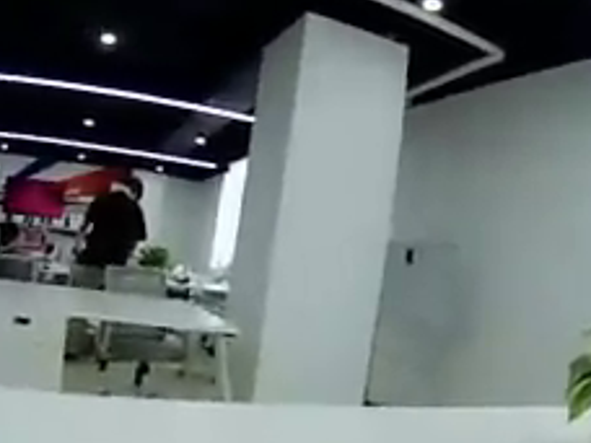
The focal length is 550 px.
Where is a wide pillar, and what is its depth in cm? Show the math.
Pixel: (314, 237)
Edges: (241, 202), (390, 223)
Apparent span = sqrt((390 - 241)^2 + (223 - 202)^2) = 150 px
True span ≈ 87.2 cm
Distance from the camera = focal length * true span / apparent span = 550 * 87.2 / 150 = 319.7 cm
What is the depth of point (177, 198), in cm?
613.9
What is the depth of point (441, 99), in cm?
366.8
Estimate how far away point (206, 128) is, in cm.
547.4
